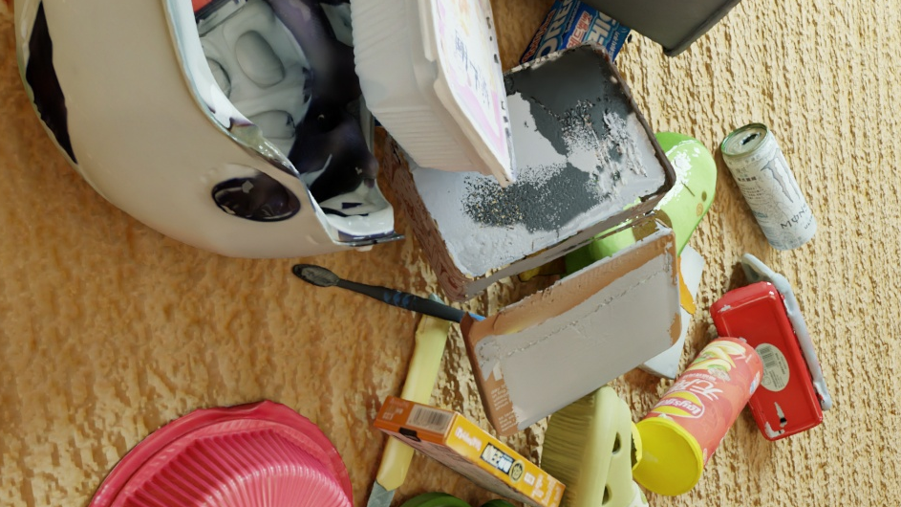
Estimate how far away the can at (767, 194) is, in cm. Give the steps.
Edge pixels: (738, 127), (798, 247)
True span parallel to the image plane: about 14.9 cm
Span in pixels = sqrt((798 - 738)^2 + (247 - 127)^2) = 134 px
Focal length: about 880 px
Depth = focal length * true span / span in pixels = 880 * 14.9 / 134 = 97.9 cm
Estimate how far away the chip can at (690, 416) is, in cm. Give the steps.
Edge pixels: (741, 338), (645, 489)
True span parallel to the image plane: about 17.0 cm
Span in pixels = sqrt((741 - 645)^2 + (489 - 338)^2) = 179 px
Depth = focal length * true span / span in pixels = 880 * 17.0 / 179 = 83.6 cm
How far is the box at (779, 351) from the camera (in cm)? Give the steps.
Edge pixels: (743, 255), (814, 426)
True span parallel to the image plane: about 20.9 cm
Span in pixels = sqrt((814 - 743)^2 + (426 - 255)^2) = 185 px
Depth = focal length * true span / span in pixels = 880 * 20.9 / 185 = 99.4 cm
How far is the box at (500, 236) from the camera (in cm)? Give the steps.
Edge pixels: (505, 74), (629, 368)
True span parallel to the image plane: about 23.5 cm
Span in pixels = sqrt((629 - 505)^2 + (368 - 74)^2) = 319 px
Depth = focal length * true span / span in pixels = 880 * 23.5 / 319 = 64.8 cm
